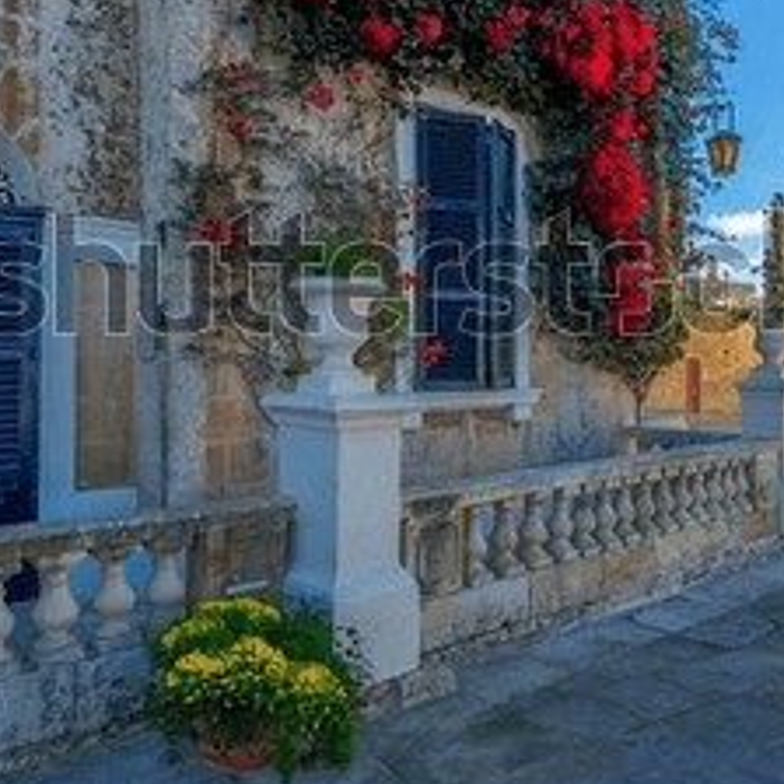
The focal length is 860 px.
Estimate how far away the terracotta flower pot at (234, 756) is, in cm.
305.1
